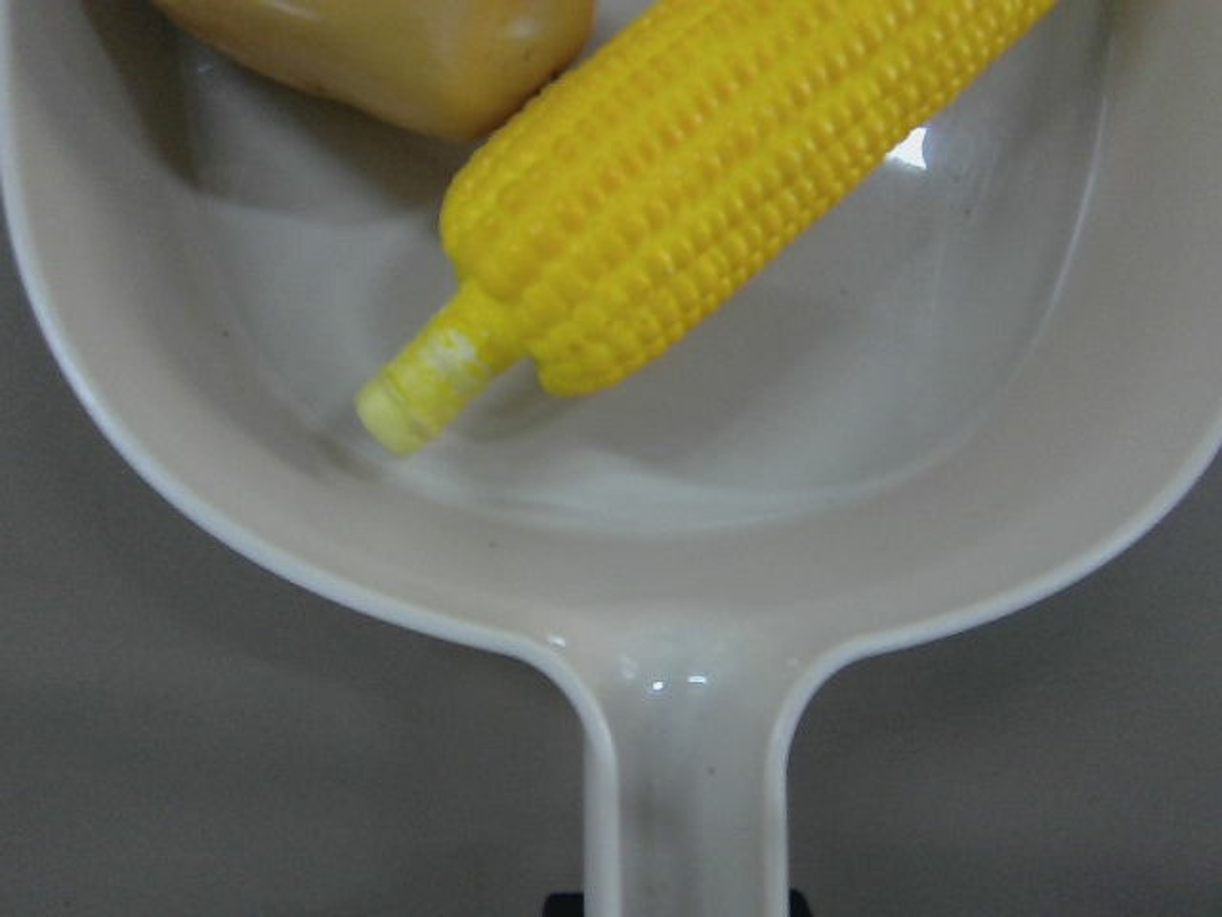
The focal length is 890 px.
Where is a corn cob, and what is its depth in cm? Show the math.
Location: (726, 193)
Edges: (580, 64), (758, 269)
Size in pixels = √((758 − 580)² + (269 − 64)²) = 271 px
Physical size ≈ 4.8 cm
Distance from the camera = focal length × physical size ÷ size in pixels = 890 × 4.8 ÷ 271 = 15.8 cm
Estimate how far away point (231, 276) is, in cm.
18.0
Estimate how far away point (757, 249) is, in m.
0.159
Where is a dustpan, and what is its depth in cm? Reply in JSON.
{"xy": [230, 499], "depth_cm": 14.1}
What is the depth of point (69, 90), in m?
0.149
